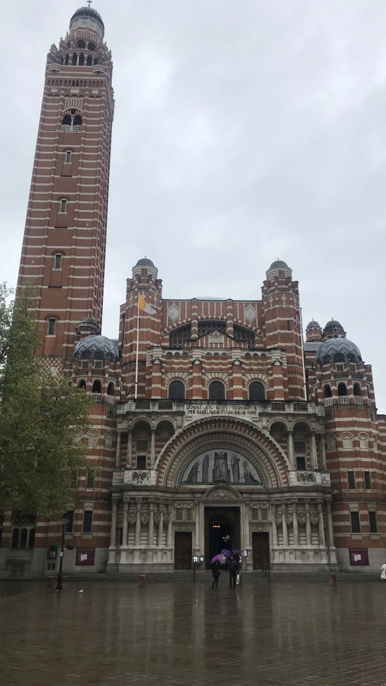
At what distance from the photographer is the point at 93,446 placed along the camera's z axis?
45844mm

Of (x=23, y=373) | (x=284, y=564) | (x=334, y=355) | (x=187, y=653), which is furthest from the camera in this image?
(x=334, y=355)

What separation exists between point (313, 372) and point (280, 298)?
9000 millimetres

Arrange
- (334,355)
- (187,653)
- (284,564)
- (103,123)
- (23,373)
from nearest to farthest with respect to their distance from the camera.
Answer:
1. (187,653)
2. (23,373)
3. (284,564)
4. (334,355)
5. (103,123)

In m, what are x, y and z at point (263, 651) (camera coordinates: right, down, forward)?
(1.50, 6.56, 11.77)

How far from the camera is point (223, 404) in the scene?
4662 centimetres

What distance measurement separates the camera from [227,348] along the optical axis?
51.9m

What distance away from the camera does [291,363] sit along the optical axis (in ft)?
174

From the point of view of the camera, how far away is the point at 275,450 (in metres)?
45.5

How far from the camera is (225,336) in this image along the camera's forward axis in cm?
5328

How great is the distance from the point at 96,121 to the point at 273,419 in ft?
137

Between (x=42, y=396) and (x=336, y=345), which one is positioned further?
(x=336, y=345)

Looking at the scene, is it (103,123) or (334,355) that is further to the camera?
(103,123)

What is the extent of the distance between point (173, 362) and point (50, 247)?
63.7 ft

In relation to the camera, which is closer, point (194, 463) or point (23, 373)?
point (23, 373)

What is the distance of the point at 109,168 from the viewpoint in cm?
6962

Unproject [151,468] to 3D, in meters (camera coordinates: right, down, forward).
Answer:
(-3.29, 10.08, 44.38)

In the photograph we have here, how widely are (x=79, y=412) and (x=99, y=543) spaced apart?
19.3 m

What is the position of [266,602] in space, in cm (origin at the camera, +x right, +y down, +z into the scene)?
(294, 1042, 2225)

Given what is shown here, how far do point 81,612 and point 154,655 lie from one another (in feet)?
27.8

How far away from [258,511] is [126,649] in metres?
34.5

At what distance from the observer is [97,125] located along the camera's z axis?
213 feet

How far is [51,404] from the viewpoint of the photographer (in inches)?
1153
